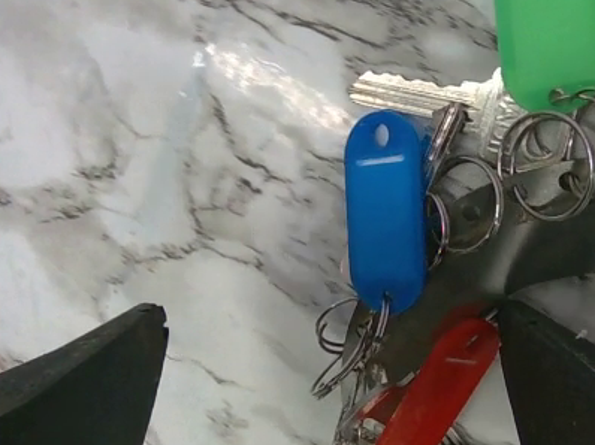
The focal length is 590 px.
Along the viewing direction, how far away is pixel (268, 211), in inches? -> Pixel (268, 211) sits about 7 inches away.
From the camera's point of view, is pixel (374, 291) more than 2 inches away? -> Yes.
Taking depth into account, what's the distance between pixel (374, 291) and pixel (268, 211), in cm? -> 4 centimetres
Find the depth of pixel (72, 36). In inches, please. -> Approximately 7 inches.
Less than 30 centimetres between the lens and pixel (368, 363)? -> Yes.
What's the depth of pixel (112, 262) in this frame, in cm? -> Roughly 20 centimetres from the viewpoint.
